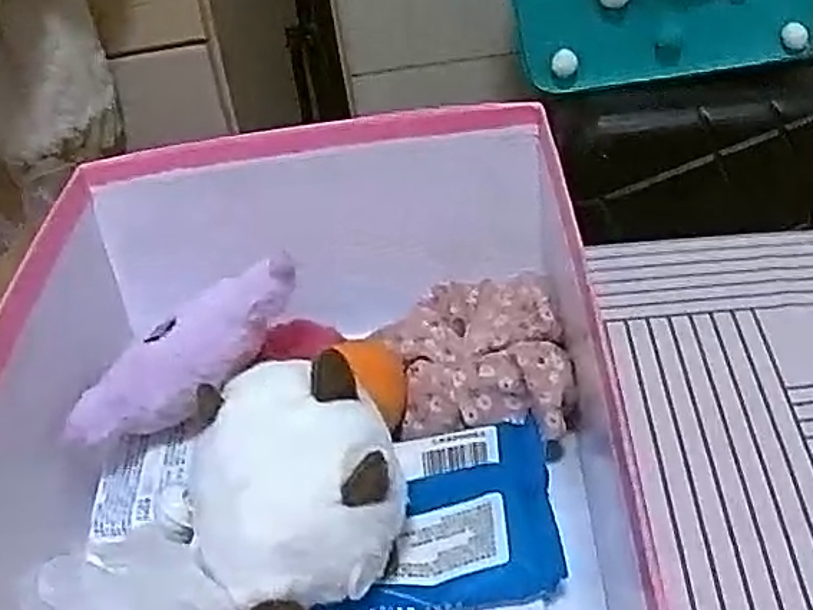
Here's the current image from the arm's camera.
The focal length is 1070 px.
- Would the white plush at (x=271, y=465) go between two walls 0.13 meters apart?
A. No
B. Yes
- B. Yes
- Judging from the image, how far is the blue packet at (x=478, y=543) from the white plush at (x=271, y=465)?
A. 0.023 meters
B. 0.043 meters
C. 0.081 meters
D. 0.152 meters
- C. 0.081 meters
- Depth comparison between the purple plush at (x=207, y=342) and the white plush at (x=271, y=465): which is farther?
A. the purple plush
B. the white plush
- A. the purple plush
